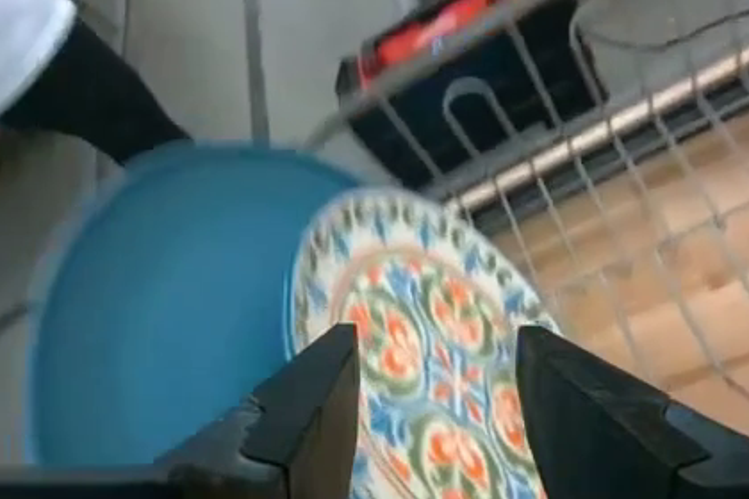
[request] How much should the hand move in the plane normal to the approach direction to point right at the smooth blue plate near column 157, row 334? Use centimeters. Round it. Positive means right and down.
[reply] (-9, 5)
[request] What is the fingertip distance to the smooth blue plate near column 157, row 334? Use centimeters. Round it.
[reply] 14
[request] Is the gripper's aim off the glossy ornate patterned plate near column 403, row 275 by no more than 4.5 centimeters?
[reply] No
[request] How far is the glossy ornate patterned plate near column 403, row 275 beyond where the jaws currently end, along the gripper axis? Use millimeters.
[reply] 174
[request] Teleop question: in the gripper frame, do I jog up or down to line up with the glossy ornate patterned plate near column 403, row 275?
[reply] down
